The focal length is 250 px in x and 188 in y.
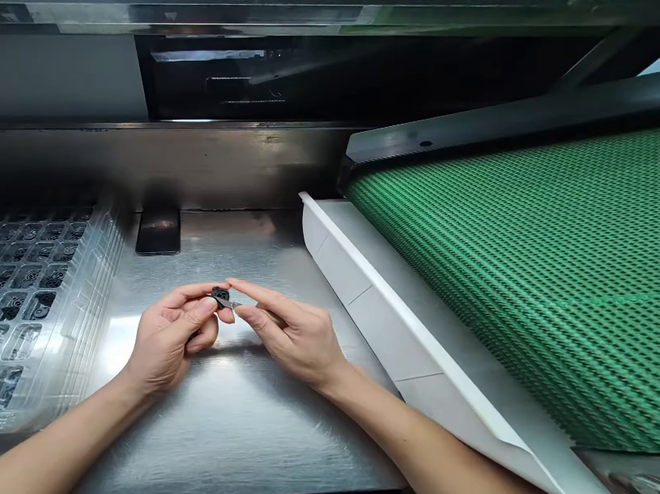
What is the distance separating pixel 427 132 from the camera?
48.6 cm

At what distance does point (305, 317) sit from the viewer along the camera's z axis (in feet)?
0.809

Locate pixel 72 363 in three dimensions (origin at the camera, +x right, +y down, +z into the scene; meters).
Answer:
(-0.249, 0.165, 0.173)

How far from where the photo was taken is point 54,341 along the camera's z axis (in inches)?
6.26

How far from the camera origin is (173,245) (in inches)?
15.83

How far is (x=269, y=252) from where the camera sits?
47.3 cm

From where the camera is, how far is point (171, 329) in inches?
7.35

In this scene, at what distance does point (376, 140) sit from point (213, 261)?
35.1cm

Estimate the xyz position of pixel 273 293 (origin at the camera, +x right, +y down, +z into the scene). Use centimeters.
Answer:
(-4.9, 5.9, 24.7)

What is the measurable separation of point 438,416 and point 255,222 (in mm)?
436

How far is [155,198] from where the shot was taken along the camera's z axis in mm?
461

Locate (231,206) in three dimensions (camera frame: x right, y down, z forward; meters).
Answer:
(-0.197, -0.122, 0.532)

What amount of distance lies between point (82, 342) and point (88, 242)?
183 millimetres

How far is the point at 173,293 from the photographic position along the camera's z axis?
0.220m

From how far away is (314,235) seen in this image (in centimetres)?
46.2

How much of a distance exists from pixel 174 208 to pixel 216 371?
42.3cm
